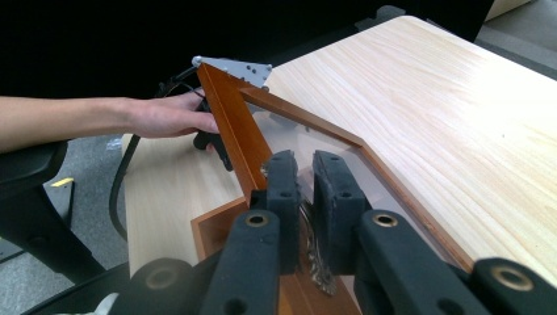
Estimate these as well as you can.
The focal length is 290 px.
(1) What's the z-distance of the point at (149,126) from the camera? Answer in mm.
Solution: Roughly 345 mm.
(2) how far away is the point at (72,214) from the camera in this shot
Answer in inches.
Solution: About 52.1 in.
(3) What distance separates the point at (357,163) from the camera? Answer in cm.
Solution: About 32.8 cm from the camera.
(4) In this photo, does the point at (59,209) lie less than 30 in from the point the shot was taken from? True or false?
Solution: false
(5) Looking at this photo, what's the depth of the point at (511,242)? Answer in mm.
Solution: Somewhere near 272 mm.
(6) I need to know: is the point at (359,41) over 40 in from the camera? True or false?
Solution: false
